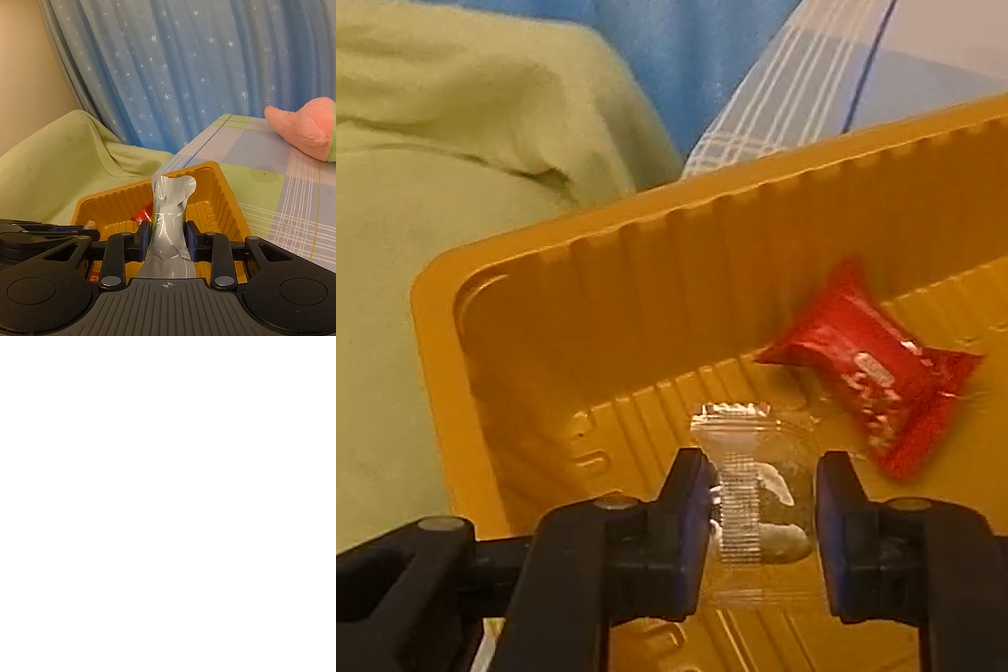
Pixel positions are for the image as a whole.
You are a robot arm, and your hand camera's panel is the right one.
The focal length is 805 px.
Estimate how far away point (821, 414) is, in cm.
26.9
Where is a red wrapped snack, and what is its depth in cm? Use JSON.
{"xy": [875, 383], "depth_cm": 24.8}
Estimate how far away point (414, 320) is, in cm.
21.3
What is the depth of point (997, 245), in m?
0.312
